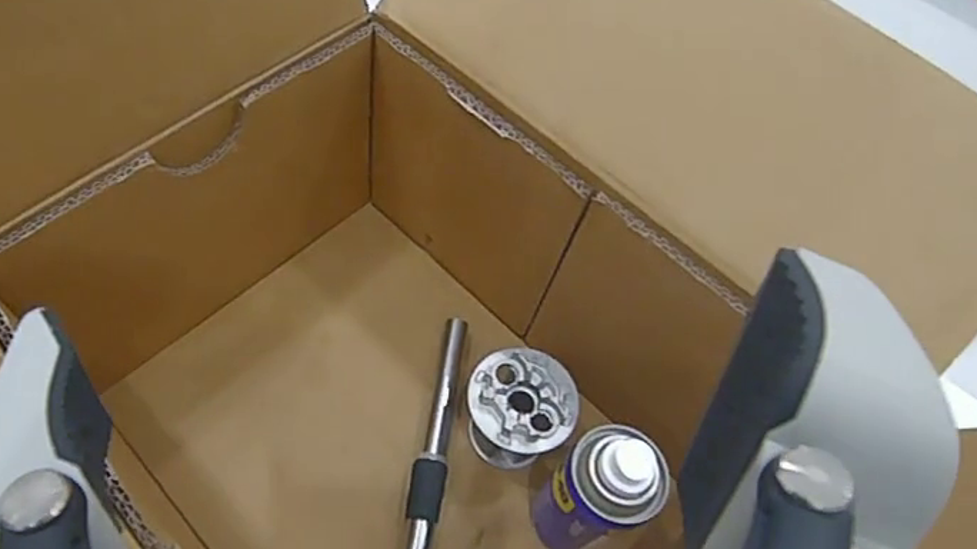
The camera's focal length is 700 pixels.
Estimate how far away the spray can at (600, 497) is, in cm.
29.6
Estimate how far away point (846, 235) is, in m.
0.27
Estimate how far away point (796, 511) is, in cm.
7.4
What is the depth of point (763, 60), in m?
0.29
